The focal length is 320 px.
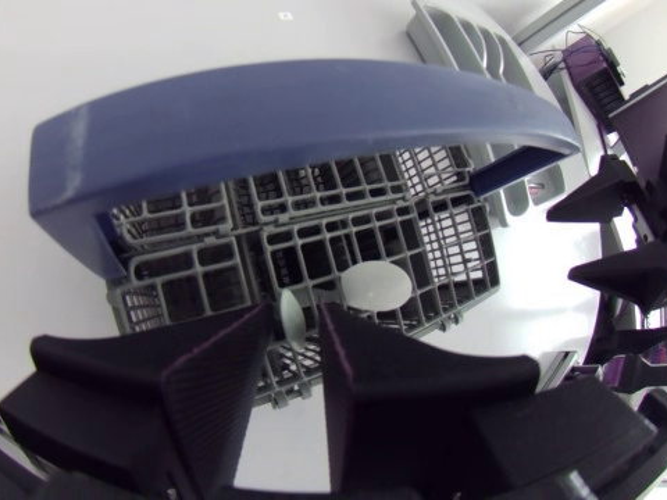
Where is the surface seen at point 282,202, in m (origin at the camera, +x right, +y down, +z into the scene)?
(-0.023, -0.021, 0.138)

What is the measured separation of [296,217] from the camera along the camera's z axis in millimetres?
141

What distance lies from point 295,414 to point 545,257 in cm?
46.2

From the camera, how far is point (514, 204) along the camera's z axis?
1.335 feet

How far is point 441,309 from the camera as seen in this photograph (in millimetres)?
172

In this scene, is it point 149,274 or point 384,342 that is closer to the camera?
point 384,342

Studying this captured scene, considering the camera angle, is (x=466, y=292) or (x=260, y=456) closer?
(x=466, y=292)

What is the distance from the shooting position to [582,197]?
18.1cm

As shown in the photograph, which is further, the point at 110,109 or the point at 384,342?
the point at 384,342

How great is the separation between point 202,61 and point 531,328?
555 mm

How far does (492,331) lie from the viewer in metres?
0.36

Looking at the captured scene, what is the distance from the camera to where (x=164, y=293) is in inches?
4.50

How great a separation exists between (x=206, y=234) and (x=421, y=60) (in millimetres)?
436

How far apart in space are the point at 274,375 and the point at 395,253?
8.9cm

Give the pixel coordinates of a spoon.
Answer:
(291, 311)

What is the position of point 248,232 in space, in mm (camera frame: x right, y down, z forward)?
(-37, -7, 131)

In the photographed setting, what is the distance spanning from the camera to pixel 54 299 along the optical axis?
17.1 centimetres

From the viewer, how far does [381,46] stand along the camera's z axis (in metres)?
0.37
